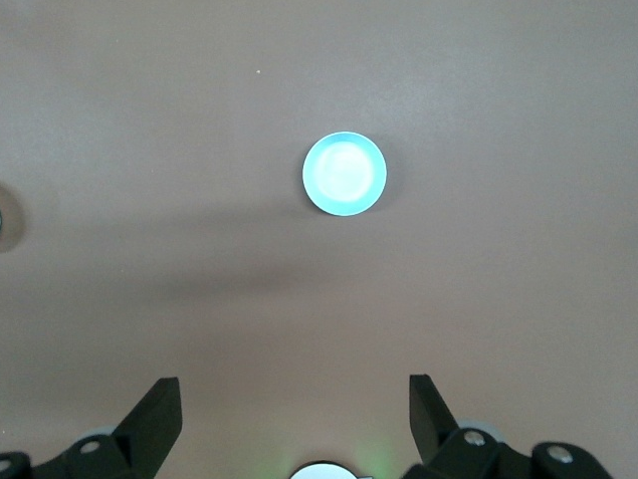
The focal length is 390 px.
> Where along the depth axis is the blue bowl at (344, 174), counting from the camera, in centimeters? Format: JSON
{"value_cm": 59.5}
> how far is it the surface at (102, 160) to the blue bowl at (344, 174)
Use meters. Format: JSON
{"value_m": 0.377}
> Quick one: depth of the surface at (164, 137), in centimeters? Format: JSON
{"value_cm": 59.4}
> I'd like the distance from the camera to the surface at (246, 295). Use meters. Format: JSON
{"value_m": 0.646}
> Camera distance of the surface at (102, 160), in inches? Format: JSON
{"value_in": 23.8}
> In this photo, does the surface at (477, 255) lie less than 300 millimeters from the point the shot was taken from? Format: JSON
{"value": false}
